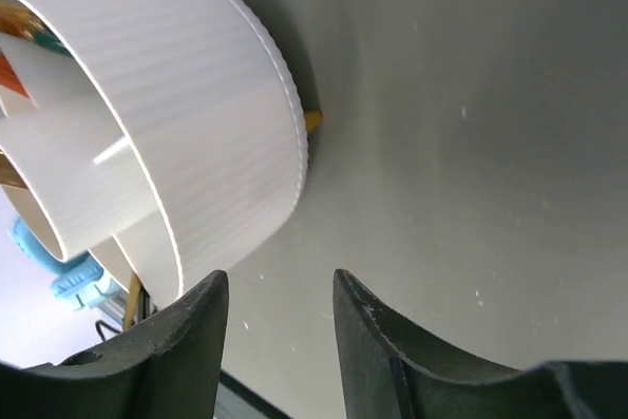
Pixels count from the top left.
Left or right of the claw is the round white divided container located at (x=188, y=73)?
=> Left.
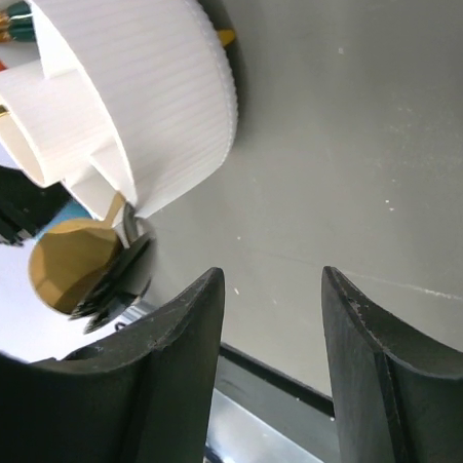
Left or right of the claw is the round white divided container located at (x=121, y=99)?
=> Left.
